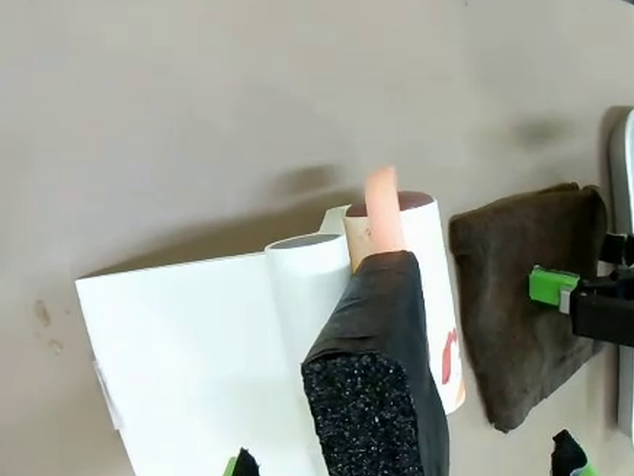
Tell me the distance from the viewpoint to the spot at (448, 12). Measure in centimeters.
31.1 centimeters
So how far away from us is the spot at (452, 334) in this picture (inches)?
9.2 inches
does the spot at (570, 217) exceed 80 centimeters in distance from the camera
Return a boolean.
false
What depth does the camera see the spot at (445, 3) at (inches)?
12.2 inches
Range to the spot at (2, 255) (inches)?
7.1 inches
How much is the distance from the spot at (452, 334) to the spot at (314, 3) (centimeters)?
17.8 centimeters
